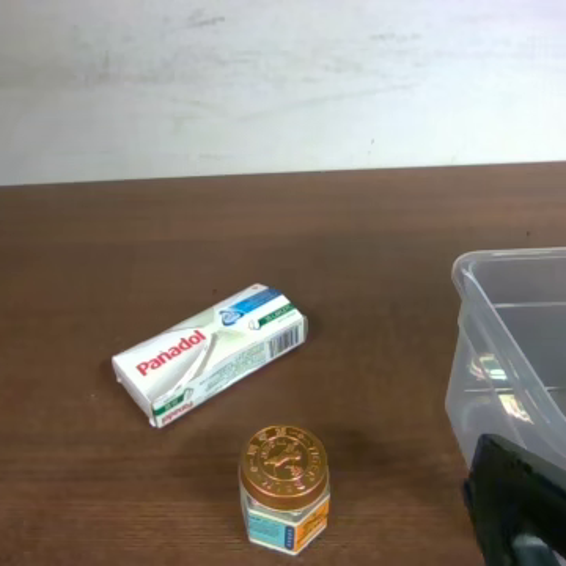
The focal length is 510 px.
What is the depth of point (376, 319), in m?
0.38
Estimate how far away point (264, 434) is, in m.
0.24
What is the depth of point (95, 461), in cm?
29.2
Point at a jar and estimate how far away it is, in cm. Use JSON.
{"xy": [282, 461], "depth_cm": 22.5}
